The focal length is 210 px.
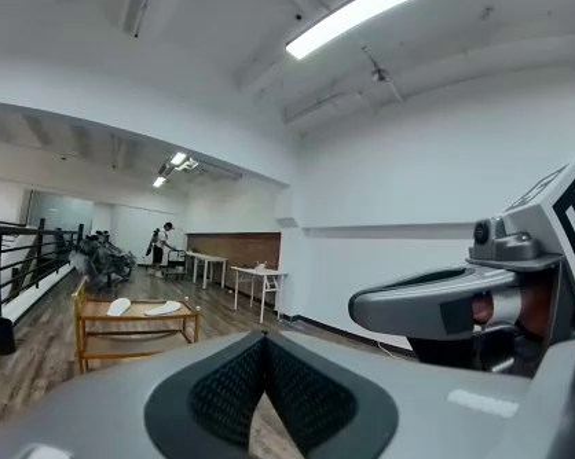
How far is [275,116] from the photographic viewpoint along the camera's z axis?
298.5cm

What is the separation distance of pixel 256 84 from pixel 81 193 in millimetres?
5924

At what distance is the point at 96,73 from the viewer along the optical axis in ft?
4.28

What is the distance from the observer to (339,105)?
263.0 cm

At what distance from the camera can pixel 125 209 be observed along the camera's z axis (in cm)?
520.6

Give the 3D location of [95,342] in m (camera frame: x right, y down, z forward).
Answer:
(-1.068, 0.651, 0.792)

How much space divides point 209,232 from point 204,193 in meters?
1.37

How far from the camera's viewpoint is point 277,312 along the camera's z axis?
10.753 ft

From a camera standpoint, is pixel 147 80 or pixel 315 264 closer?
pixel 147 80

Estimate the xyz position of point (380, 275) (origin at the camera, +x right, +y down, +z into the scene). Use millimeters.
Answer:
(1132, 553, 2410)

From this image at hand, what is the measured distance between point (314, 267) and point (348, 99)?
2.40 meters

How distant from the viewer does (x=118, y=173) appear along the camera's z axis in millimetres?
5041

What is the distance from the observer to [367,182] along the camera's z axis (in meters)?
2.52

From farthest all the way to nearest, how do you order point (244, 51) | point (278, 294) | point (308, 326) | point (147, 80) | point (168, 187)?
point (168, 187)
point (278, 294)
point (308, 326)
point (244, 51)
point (147, 80)

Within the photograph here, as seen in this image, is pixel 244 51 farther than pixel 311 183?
No

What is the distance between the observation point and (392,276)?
2310mm

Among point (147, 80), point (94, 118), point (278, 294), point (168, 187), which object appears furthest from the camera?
point (168, 187)

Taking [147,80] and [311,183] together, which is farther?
[311,183]

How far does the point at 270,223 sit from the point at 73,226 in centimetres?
661.7

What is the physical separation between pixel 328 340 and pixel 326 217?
64.57 inches

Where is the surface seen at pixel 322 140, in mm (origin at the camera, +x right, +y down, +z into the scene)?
(557, -1369, 3077)

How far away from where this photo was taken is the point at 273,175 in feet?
9.59

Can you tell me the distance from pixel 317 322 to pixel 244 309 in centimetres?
124.8
